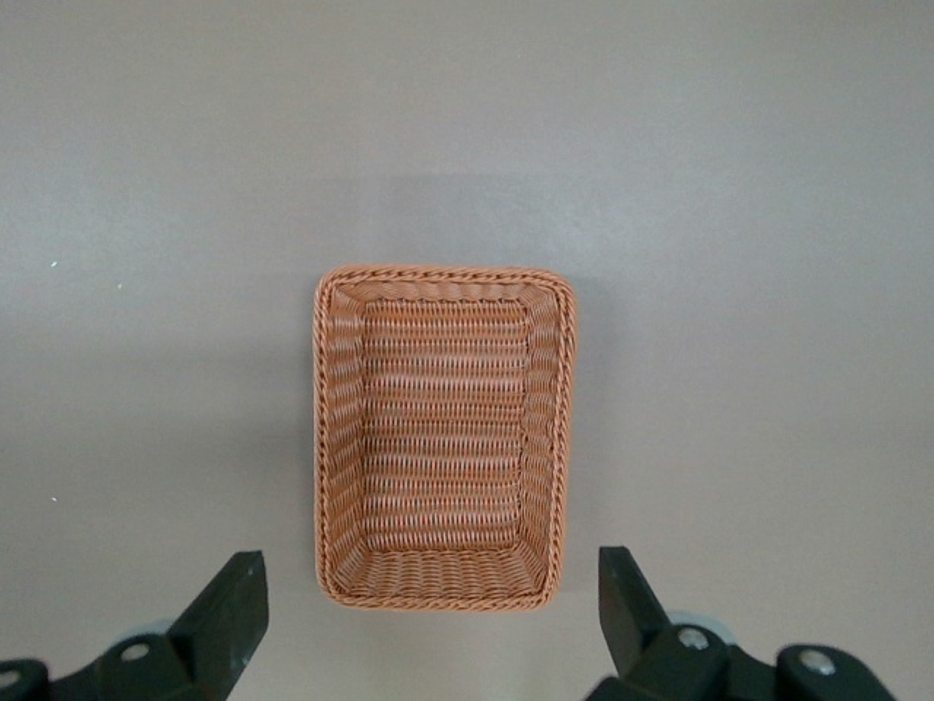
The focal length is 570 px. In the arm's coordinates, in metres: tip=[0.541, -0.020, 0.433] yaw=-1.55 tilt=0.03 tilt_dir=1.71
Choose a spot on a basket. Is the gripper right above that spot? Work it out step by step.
Basket: at (442, 364)
Where the gripper would land: (466, 362)
Gap right in the image ≈ -0.025 m
Gap up in the image ≈ -0.002 m
Image right, in the arm's axes = (cos(yaw), sin(yaw)) = (cos(-1.55), sin(-1.55)) = (0.021, -1.000)
Image up, in the arm's axes = (-sin(yaw), cos(yaw)) = (1.000, 0.021)
Move = gap right × image right + gap up × image up = -0.025 × (0.021, -1.000) + (-0.002) × (1.000, 0.021) = (-0.003, 0.025) m
Target = tip + move = (0.541, -0.020) + (-0.003, 0.025) = (0.538, 0.005) m
Distance to move = √((-0.003)² + 0.025²) = 0.025 m
Lined up (within 0.02 m)? 0.025 ≥ 0.02, so no
